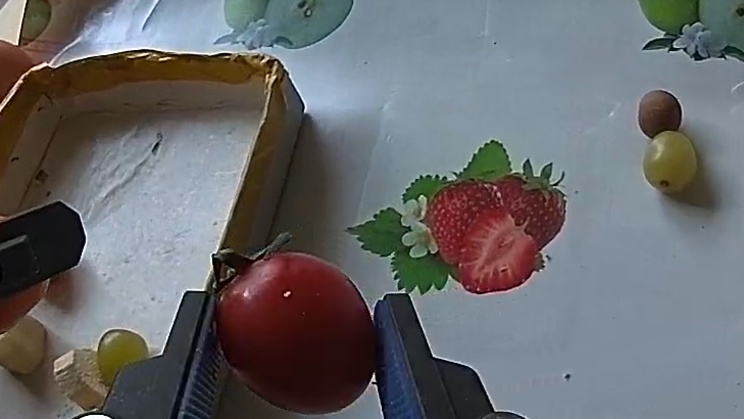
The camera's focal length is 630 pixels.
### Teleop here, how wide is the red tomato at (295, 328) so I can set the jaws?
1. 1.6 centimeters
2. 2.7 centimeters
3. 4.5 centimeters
2

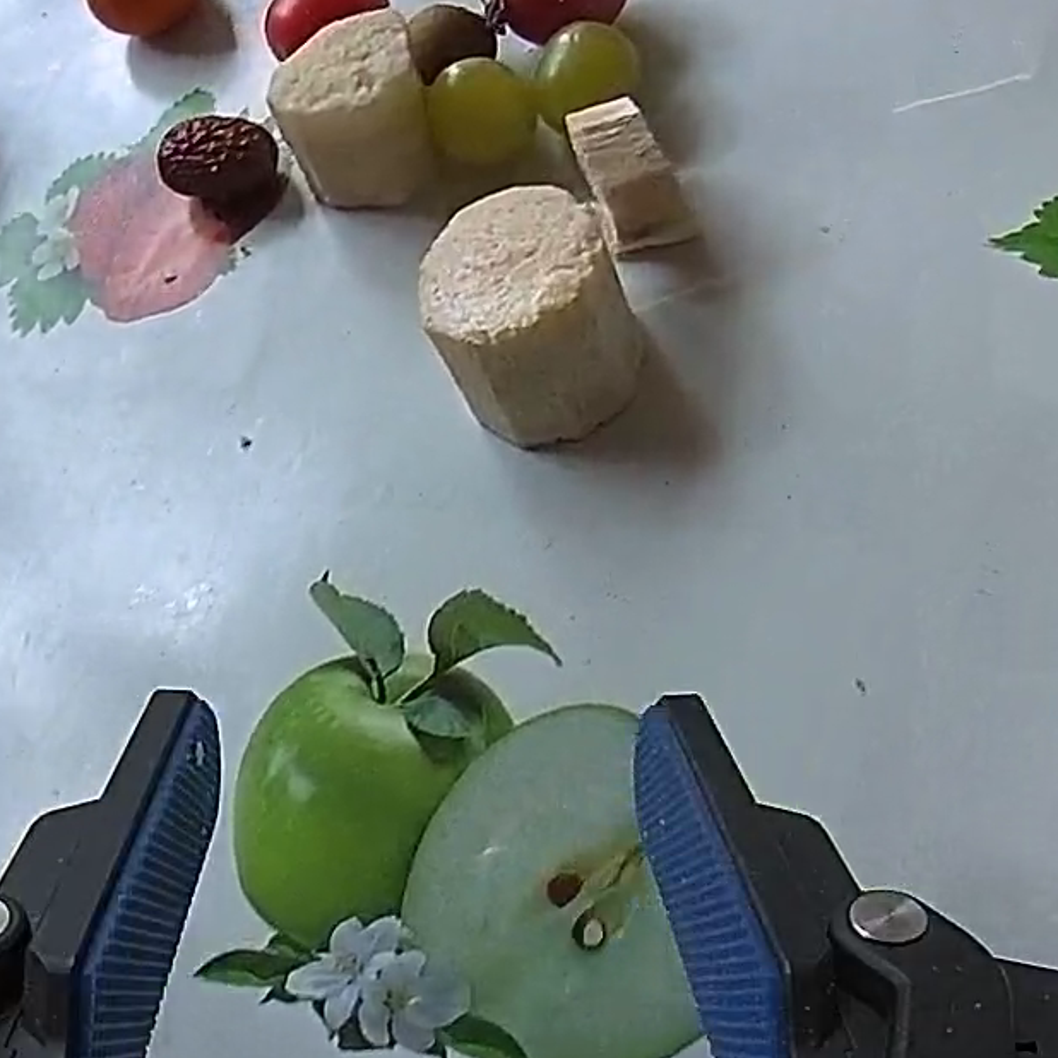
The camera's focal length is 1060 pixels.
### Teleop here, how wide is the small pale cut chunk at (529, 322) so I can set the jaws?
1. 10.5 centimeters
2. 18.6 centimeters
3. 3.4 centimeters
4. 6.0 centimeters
3

